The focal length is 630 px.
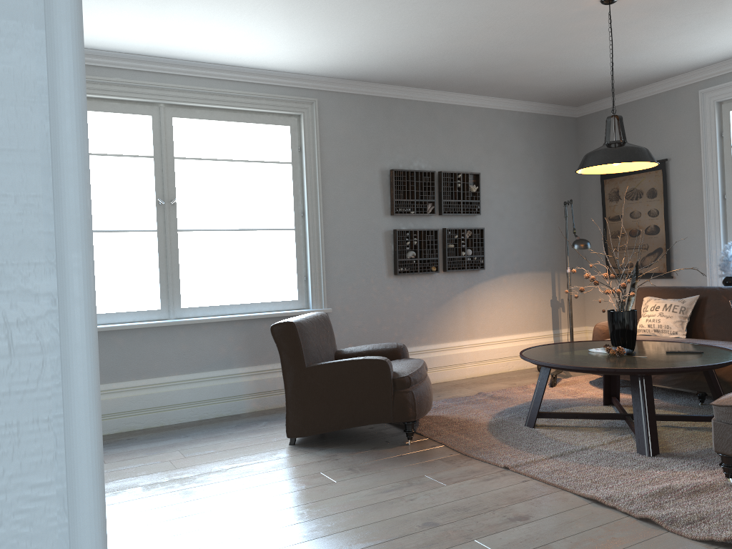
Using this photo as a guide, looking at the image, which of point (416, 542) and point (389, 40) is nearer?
point (416, 542)

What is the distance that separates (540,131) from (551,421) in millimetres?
3521

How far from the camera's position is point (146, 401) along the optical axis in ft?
15.3

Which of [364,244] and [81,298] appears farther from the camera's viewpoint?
[364,244]

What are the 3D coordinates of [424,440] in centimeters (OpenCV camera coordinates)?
(37, 107, 399)

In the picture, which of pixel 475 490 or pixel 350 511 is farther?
pixel 475 490

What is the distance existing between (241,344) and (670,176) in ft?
14.0

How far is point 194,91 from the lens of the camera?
4.89 meters

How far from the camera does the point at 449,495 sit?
9.90 feet

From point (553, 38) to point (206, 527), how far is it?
4.02m

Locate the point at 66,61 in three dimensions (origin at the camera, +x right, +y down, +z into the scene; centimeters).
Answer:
(-10, -7, 21)

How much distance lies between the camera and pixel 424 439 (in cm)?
402

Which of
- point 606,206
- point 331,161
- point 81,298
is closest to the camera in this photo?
point 81,298

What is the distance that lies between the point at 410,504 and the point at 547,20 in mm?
3293

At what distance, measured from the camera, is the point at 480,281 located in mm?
6258

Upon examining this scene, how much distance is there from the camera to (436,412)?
15.3ft

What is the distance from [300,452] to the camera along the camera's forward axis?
12.6 feet

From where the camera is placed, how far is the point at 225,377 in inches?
195

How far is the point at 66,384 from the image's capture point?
0.21m

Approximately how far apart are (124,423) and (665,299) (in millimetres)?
4399

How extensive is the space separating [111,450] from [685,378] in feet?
12.9

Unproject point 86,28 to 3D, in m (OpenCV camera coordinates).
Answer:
(-1.82, -1.57, 4.12)

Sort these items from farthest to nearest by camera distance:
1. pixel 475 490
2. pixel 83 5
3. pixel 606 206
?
1. pixel 606 206
2. pixel 83 5
3. pixel 475 490
